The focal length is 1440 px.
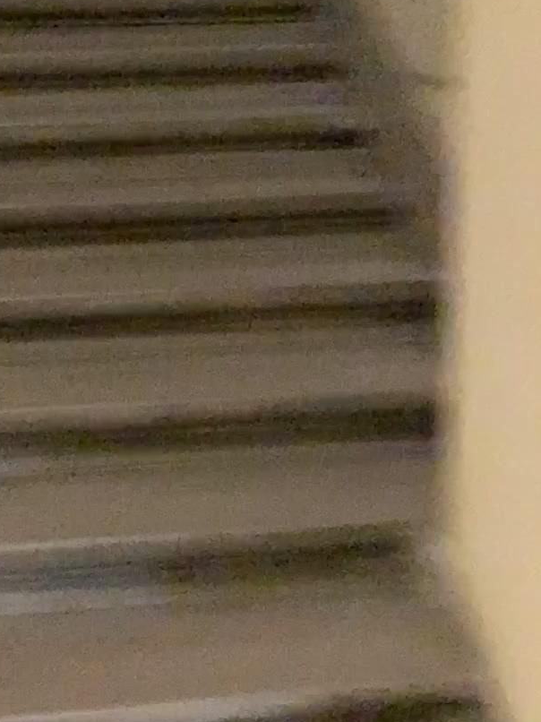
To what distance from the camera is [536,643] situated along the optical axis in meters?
1.84

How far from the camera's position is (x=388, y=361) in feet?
9.07

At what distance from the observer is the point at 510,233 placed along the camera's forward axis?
185 centimetres

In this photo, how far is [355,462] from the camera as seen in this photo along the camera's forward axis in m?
2.53

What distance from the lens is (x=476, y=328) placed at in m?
2.02

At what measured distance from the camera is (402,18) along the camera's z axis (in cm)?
304

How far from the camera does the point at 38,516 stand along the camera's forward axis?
8.08 feet

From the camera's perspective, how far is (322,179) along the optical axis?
3.23 m

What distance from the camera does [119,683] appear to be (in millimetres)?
2197
